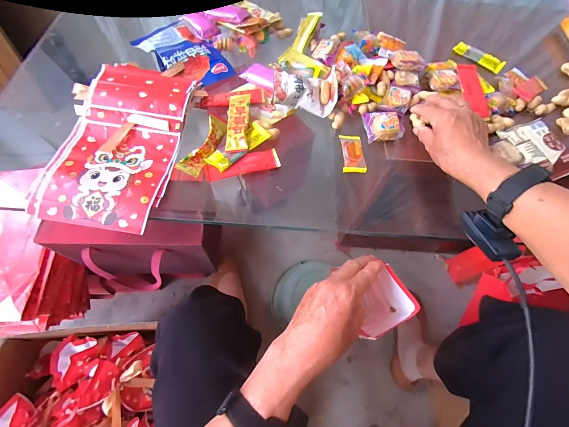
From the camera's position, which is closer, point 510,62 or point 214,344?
point 214,344

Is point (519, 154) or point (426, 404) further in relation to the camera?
point (426, 404)

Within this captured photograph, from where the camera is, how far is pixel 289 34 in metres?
0.533

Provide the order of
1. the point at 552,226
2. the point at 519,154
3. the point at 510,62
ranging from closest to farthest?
the point at 552,226, the point at 519,154, the point at 510,62

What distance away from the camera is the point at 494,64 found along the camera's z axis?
522mm

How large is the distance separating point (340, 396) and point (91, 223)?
2.237ft

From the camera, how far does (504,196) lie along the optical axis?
295 millimetres

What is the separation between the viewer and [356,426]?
0.654m

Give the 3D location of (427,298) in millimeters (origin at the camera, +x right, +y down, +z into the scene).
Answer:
(428, 255, 817)

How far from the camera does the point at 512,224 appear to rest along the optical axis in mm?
295

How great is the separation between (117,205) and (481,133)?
49.7cm

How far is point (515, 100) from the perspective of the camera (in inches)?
18.65

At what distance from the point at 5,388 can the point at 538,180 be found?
32.58 inches

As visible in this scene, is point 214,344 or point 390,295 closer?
point 214,344

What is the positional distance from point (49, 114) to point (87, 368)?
3.750 ft

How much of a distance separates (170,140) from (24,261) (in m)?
0.413

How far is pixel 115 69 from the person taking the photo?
1.440 feet

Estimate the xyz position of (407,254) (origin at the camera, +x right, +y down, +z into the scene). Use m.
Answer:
(0.384, 0.127, 0.849)

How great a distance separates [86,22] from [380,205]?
0.992 meters

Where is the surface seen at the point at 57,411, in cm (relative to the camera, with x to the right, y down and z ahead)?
(-36.7, 31.8, 43.9)

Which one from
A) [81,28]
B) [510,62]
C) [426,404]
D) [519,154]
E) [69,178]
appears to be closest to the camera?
[69,178]

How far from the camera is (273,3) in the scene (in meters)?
0.803

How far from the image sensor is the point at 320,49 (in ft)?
1.596
